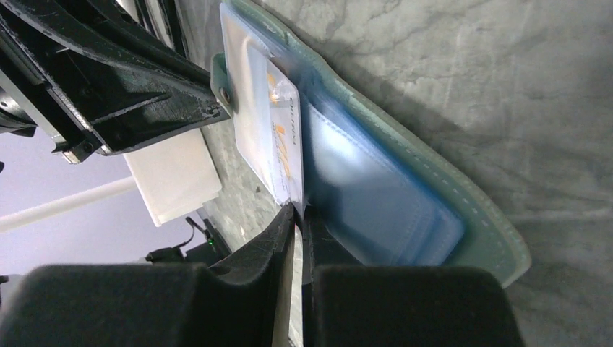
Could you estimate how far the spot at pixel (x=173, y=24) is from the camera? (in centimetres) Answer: Approximately 24.8 cm
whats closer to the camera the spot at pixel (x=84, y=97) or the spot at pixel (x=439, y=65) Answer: The spot at pixel (x=439, y=65)
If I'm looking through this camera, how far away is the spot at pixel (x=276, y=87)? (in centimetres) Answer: Approximately 12.8 cm
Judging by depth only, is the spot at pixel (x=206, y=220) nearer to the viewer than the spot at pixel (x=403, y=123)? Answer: No
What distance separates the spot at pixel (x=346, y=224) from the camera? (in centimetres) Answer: Approximately 12.0 cm
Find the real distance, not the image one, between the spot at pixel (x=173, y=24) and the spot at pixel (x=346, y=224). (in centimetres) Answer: Approximately 22.5 cm
